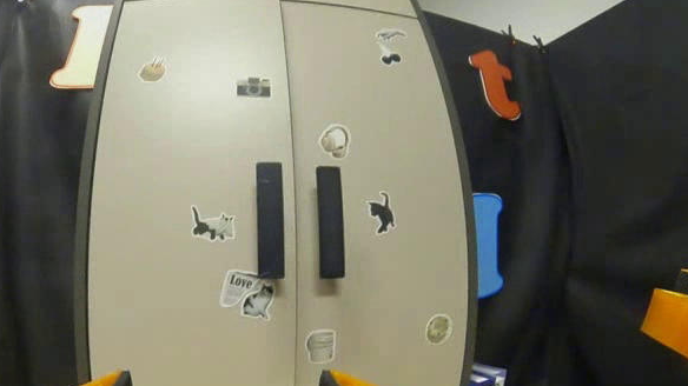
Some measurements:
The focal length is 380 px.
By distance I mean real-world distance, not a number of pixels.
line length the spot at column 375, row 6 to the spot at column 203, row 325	22 in.
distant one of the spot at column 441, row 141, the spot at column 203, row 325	The spot at column 441, row 141.
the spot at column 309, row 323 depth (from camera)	15 in.
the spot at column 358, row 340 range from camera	16 in.
